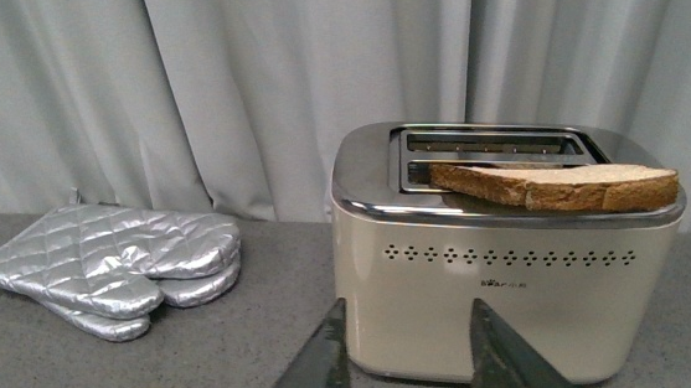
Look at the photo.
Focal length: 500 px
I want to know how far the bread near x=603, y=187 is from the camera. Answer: 26 cm or so.
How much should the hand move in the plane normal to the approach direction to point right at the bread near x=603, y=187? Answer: The gripper should go 12 cm right and 5 cm down.
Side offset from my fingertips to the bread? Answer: 12 cm right.
